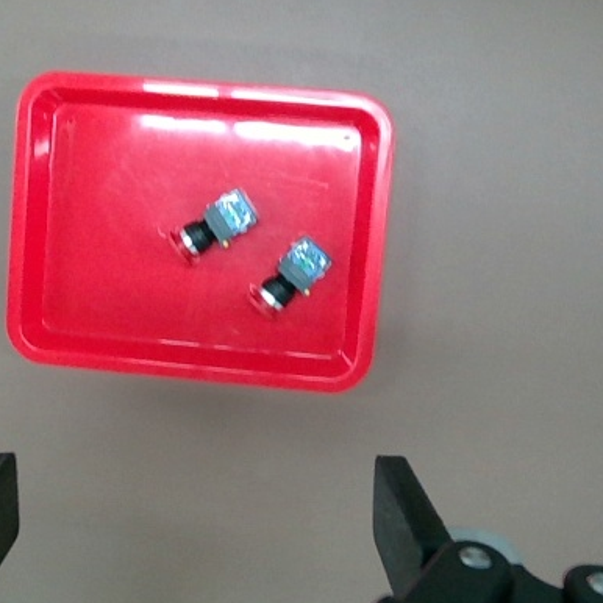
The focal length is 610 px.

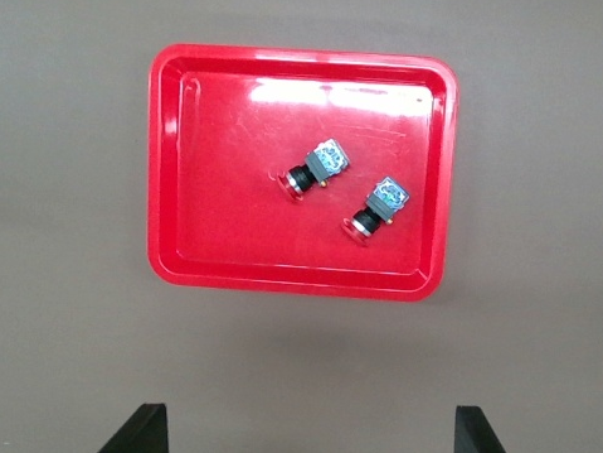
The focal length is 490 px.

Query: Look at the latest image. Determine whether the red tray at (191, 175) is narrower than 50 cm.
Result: Yes.
